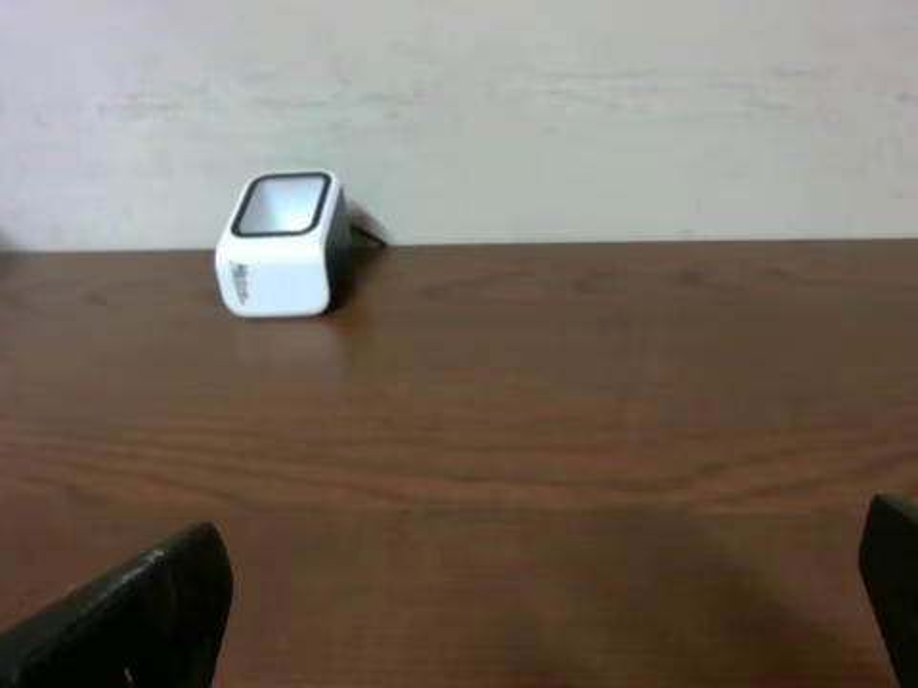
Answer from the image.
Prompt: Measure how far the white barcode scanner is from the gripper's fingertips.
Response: I'd put it at 44.2 cm.

